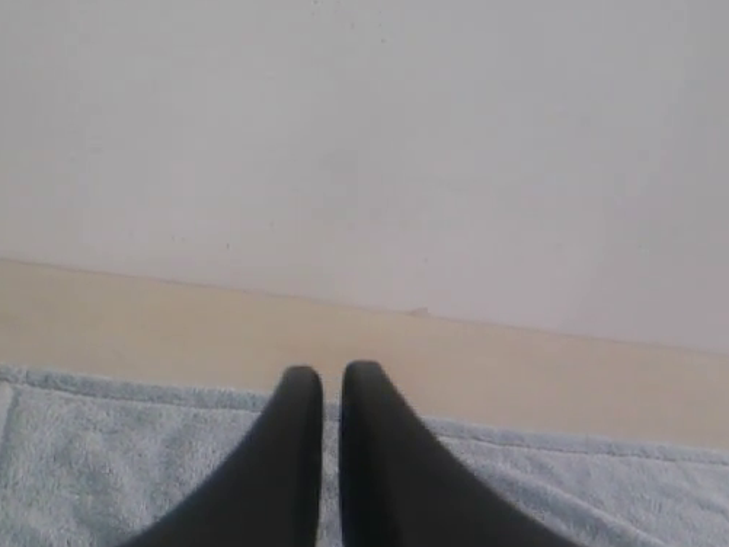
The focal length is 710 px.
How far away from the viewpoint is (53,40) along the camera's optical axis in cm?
52.5

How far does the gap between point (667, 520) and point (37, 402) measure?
0.47 metres

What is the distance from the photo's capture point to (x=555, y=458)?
60.2 centimetres

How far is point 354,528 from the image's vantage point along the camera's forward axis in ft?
0.33

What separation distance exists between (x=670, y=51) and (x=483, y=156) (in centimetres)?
18.1

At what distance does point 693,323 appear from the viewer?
85.4 cm

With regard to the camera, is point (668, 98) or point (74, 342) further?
point (668, 98)

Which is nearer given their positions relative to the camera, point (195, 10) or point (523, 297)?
point (195, 10)

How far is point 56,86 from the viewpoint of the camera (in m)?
0.54

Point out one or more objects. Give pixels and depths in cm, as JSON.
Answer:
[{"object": "towel", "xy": [88, 477], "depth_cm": 43.1}]

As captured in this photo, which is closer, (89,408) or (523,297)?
(89,408)

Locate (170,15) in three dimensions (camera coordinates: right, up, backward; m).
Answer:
(-0.146, 0.195, -0.532)

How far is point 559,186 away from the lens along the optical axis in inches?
27.57

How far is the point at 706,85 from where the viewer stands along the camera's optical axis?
66.9 centimetres

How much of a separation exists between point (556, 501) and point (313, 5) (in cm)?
42.0

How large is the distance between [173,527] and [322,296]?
64.7 centimetres

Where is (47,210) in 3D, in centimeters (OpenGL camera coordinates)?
(-27.0, 5.4, -60.0)

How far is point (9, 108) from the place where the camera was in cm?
54.6
